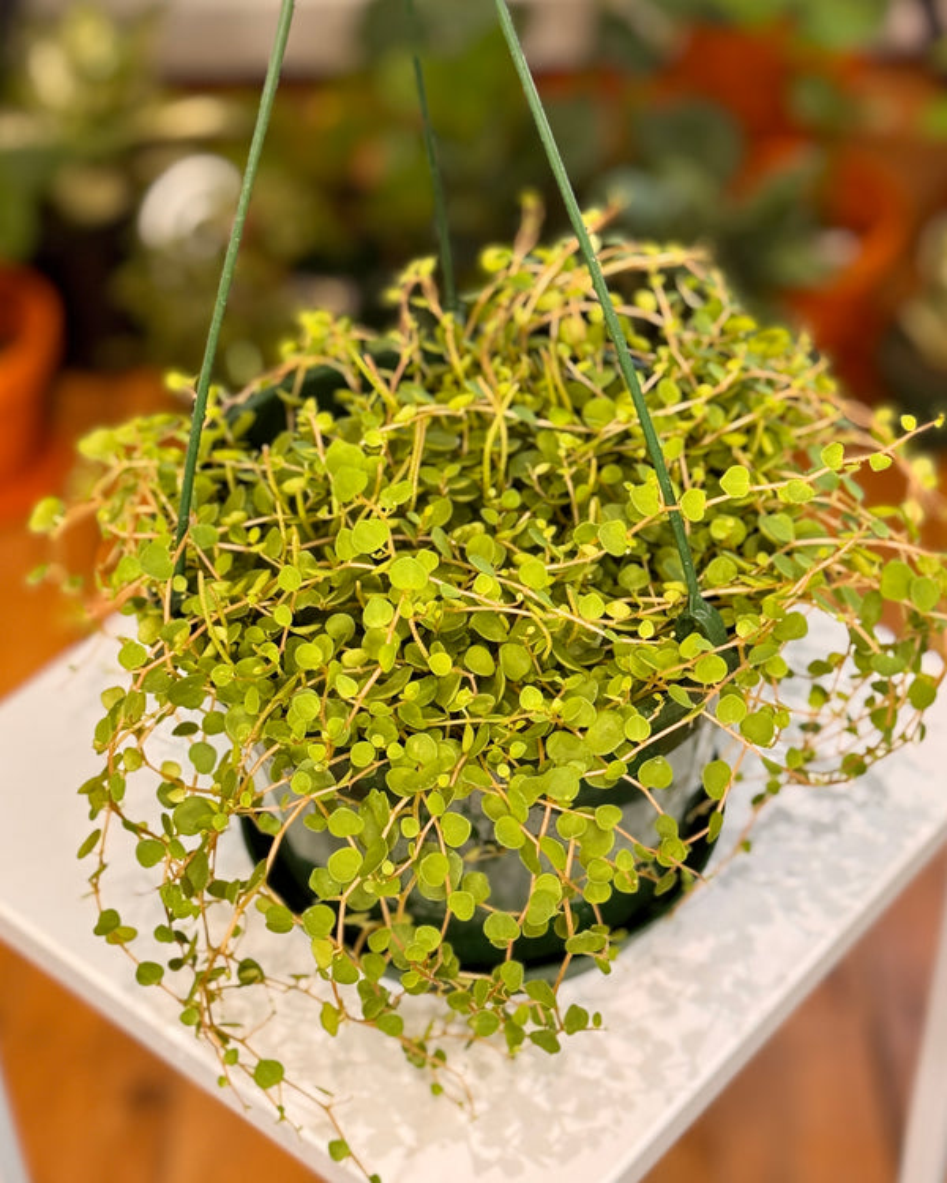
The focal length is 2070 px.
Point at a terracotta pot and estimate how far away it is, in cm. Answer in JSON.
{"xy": [867, 268], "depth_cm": 117.0}
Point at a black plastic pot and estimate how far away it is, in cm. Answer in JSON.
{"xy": [515, 873], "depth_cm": 59.1}
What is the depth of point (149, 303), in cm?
115.2
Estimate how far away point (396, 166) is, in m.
1.125
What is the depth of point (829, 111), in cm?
120.0
